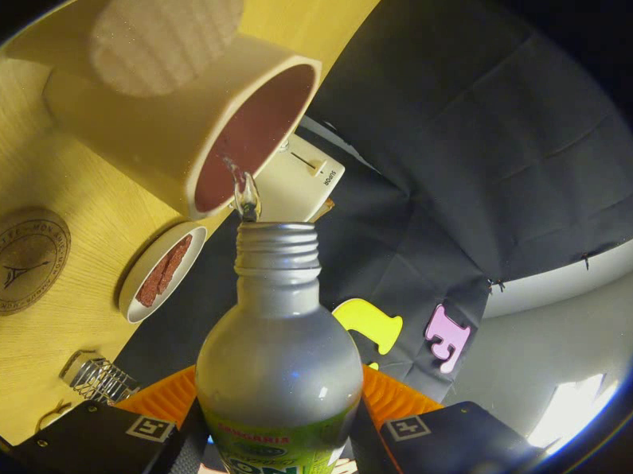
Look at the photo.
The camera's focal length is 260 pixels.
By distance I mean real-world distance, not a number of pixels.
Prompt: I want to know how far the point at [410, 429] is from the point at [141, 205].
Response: About 26.8 cm apart.

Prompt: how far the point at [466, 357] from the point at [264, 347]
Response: That's roughly 139.1 cm.

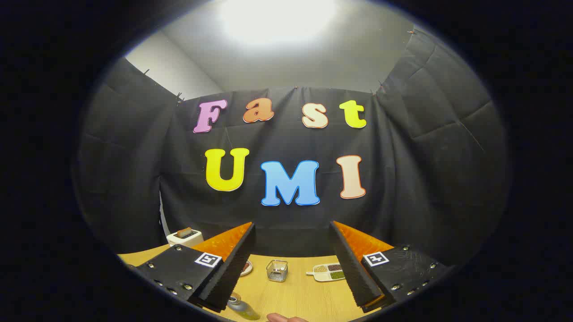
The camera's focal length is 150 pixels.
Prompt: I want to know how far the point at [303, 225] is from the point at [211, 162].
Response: About 71.8 cm apart.

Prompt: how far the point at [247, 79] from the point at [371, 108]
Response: That's roughly 246.9 cm.

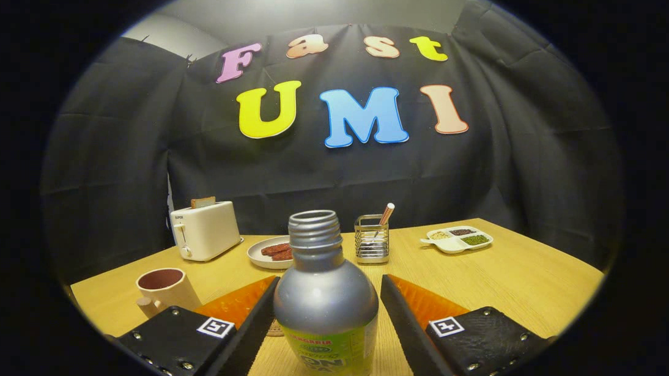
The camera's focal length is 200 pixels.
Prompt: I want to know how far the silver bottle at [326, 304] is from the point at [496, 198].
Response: About 88.7 cm apart.

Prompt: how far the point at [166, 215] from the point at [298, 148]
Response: That's roughly 85.4 cm.

